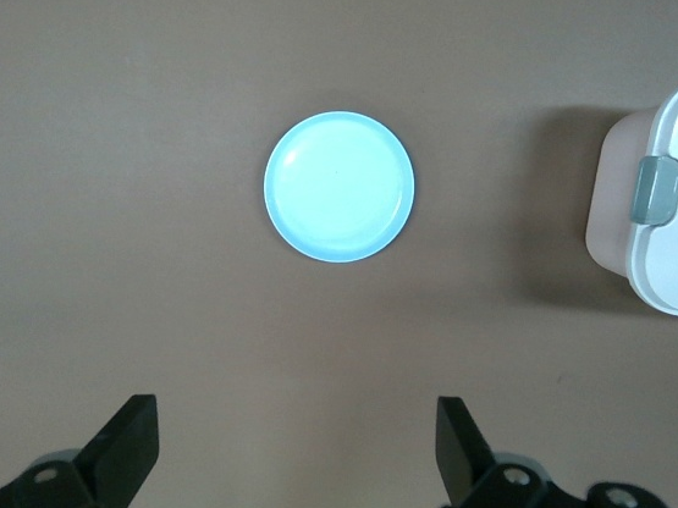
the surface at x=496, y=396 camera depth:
65.4 cm
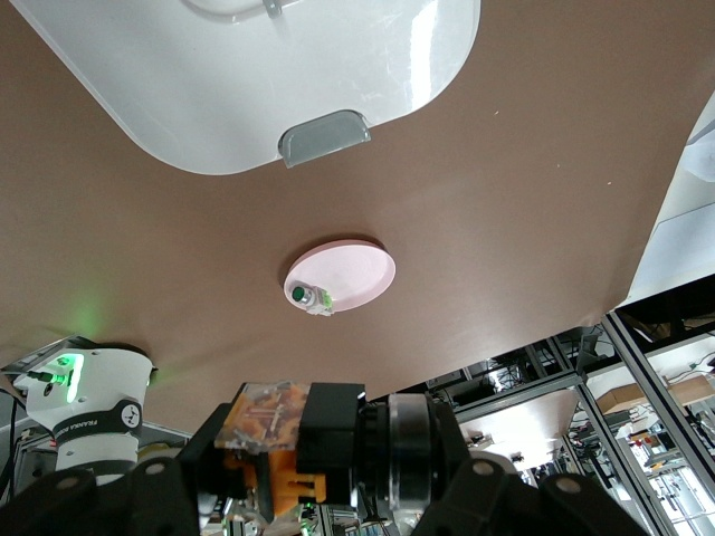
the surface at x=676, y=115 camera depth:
59.3 cm
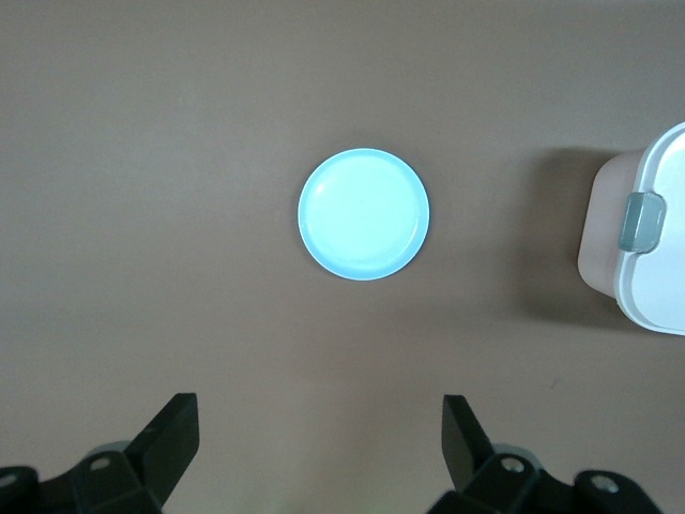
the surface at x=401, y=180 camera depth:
58.9 cm
